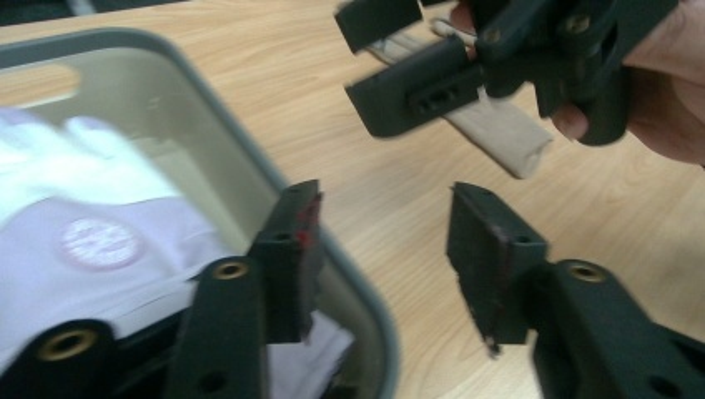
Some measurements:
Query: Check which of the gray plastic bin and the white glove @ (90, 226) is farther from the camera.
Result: the gray plastic bin
